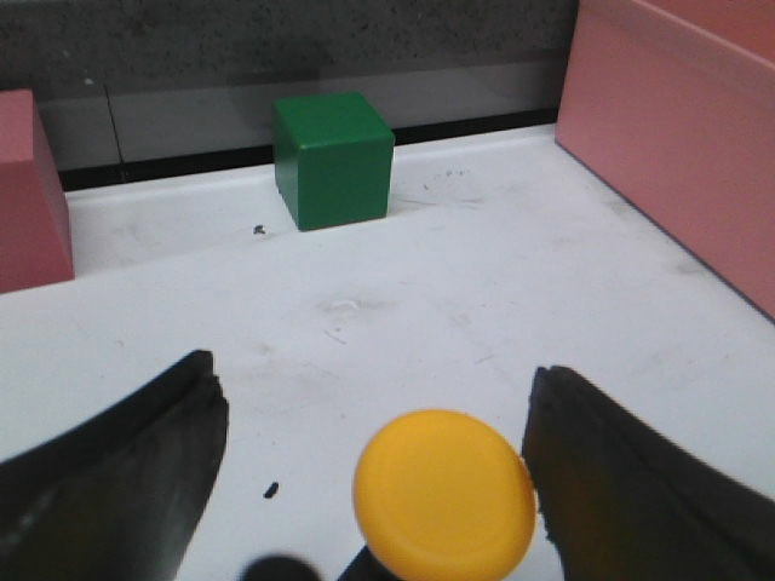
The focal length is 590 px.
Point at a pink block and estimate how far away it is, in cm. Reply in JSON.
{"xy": [30, 195], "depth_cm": 22.8}
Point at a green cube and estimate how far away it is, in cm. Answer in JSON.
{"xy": [333, 159], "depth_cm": 28.0}
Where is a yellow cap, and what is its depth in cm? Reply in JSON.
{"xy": [445, 510], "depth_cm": 11.8}
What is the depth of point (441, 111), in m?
0.377
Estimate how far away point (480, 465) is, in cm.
12.5
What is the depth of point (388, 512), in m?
0.117
